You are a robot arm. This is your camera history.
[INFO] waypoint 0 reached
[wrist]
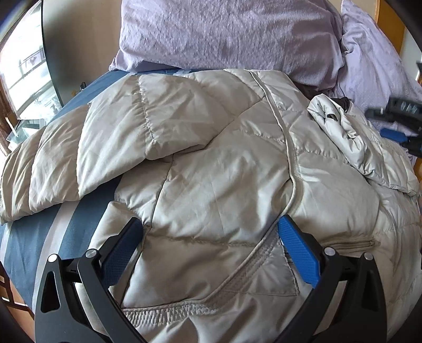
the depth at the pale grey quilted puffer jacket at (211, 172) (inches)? 5.1 inches
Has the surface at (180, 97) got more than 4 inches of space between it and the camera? Yes
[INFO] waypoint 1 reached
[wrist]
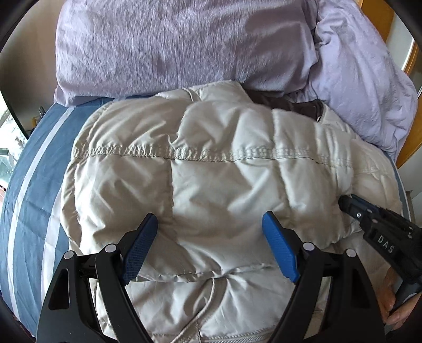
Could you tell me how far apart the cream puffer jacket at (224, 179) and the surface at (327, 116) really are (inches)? 11.5 inches
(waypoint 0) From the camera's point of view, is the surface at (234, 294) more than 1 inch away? Yes
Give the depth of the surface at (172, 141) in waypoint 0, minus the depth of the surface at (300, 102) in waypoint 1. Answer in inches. -6.7 inches
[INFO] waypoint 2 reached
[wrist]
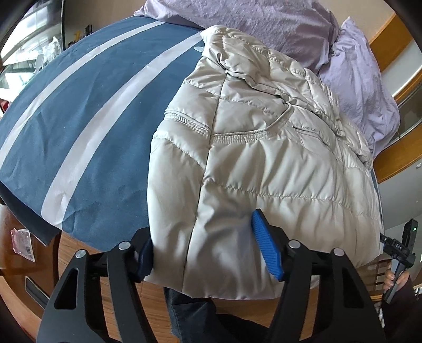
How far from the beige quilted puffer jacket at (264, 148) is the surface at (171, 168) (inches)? 3.5 inches
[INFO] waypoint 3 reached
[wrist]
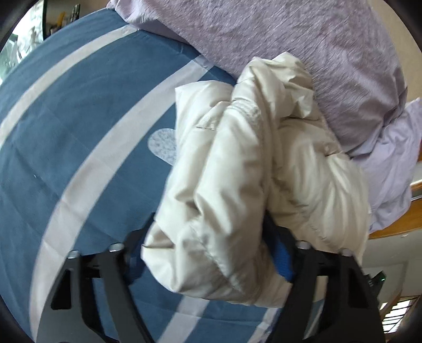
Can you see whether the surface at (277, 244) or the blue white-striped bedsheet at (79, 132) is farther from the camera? The blue white-striped bedsheet at (79, 132)
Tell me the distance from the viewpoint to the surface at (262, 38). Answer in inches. 5.6 inches
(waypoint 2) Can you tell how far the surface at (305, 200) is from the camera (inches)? 5.4 inches
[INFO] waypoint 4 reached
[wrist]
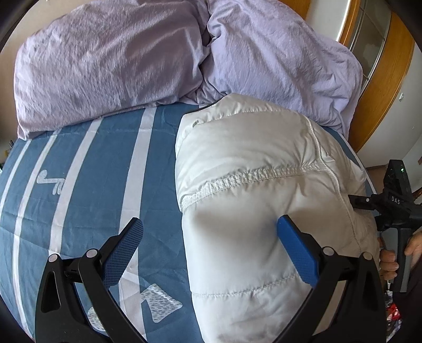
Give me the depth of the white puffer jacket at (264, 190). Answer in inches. 4.5 inches
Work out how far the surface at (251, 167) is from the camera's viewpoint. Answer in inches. 4.6 inches
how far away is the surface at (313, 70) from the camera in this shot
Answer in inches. 12.5 inches
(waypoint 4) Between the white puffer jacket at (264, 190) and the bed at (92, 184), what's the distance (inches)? 9.8 inches
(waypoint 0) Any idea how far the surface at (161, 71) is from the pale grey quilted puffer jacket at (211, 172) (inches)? 12.3 inches
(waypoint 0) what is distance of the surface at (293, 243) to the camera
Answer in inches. 3.1 inches
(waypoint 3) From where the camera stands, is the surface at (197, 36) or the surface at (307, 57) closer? The surface at (307, 57)
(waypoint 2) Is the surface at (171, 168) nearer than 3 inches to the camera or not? No
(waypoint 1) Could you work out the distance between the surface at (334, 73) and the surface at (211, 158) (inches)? 12.7 inches
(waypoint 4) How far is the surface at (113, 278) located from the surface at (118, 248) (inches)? 0.7 inches
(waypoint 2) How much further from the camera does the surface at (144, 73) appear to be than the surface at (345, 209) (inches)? 1.0 inches
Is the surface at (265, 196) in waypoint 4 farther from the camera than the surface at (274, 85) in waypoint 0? No
